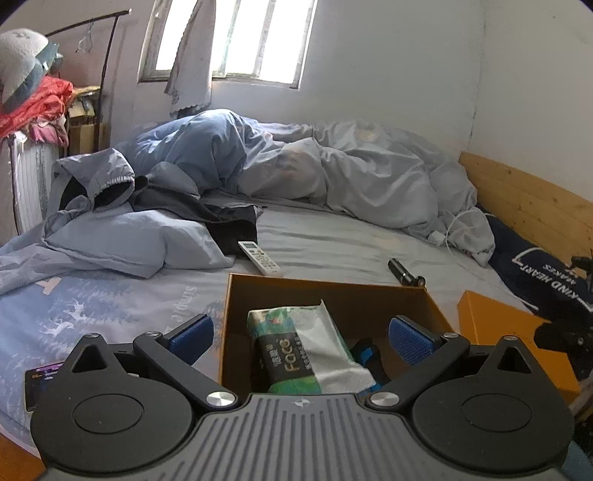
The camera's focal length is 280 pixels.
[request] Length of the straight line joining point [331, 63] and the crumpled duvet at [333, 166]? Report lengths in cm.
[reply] 68.7 centimetres.
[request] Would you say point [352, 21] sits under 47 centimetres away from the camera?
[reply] No.
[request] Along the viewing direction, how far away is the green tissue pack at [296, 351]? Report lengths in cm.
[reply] 25.4 centimetres.
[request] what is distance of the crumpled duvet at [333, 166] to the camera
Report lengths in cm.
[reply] 99.7 centimetres.
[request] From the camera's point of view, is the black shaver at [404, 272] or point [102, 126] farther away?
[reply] Point [102, 126].
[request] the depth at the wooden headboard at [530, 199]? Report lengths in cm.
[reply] 92.1 centimetres.
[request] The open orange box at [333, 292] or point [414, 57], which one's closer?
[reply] The open orange box at [333, 292].
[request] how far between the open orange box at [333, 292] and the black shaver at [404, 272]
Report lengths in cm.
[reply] 34.0 centimetres.
